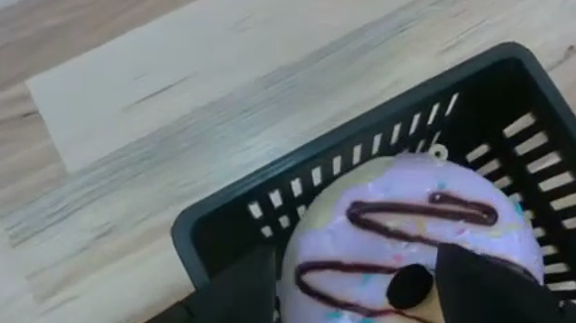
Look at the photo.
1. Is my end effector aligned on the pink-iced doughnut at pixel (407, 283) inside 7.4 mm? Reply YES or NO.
NO
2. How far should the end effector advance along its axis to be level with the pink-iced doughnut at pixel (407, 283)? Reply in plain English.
9 mm.
